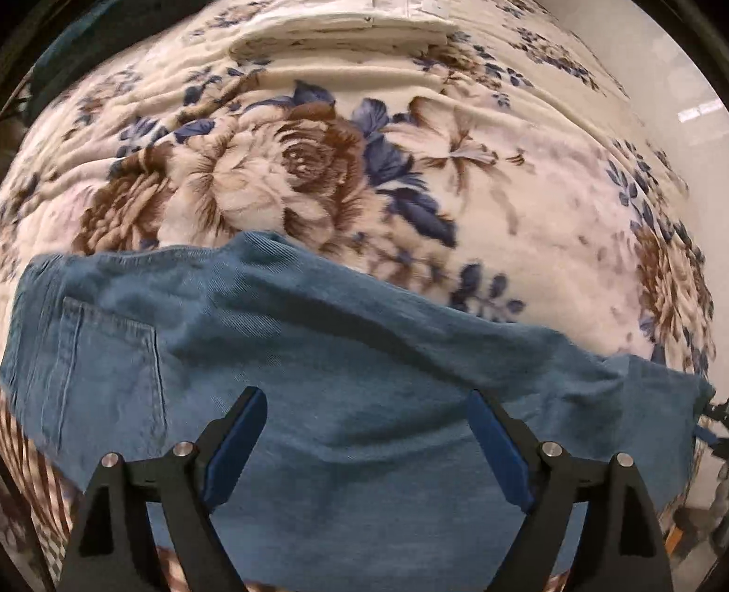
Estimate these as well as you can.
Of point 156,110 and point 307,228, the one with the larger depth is point 156,110.
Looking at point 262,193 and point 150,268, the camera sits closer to point 150,268.
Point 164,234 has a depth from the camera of 20.9 centimetres.
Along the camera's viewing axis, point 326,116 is 25.5 centimetres out.
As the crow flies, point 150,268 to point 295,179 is 14.4 centimetres.
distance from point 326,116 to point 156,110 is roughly 25.7 centimetres
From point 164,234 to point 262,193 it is 9.9 centimetres.
